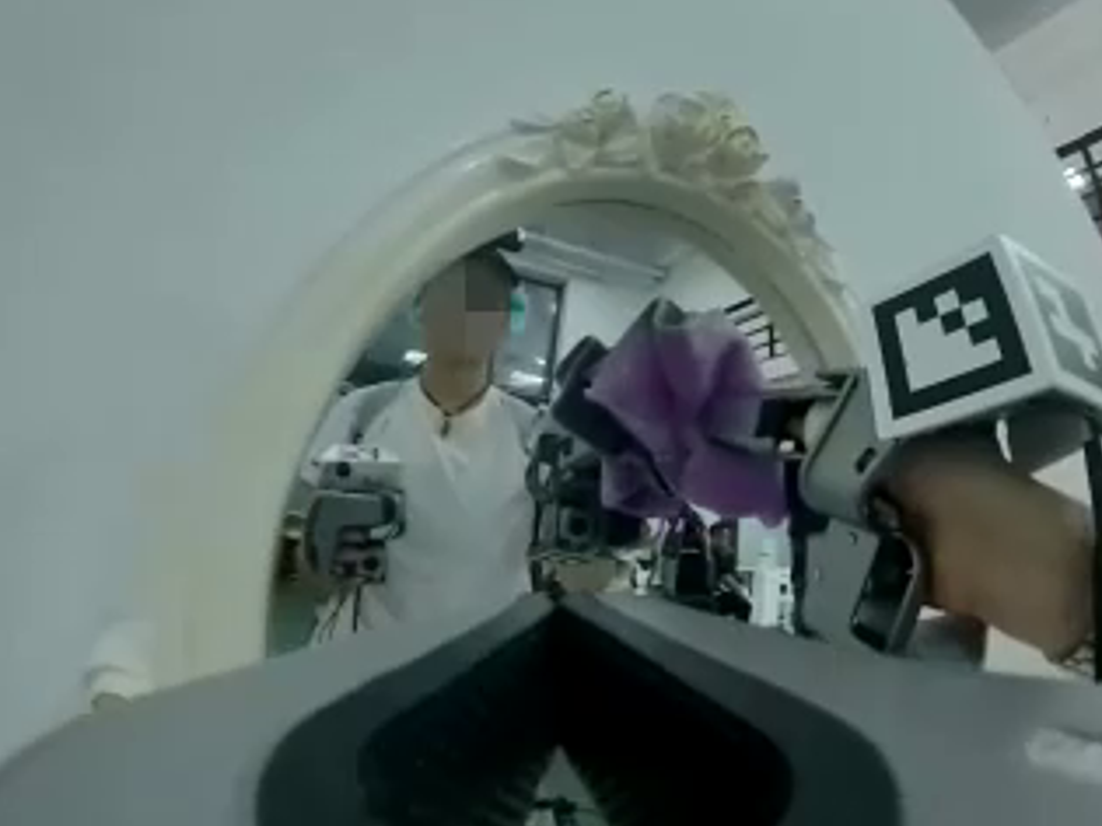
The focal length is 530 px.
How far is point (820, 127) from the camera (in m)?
0.48
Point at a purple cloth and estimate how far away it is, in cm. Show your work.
Position in the image: (683, 383)
Edges: (669, 311), (695, 505)
Size in pixels = sqrt((695 - 669)^2 + (505 - 311)^2) = 196 px
True size ≈ 11.3 cm
Depth = focal length * true size / size in pixels = 530 * 11.3 / 196 = 30.6 cm
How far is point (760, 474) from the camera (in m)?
0.26
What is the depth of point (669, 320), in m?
0.30
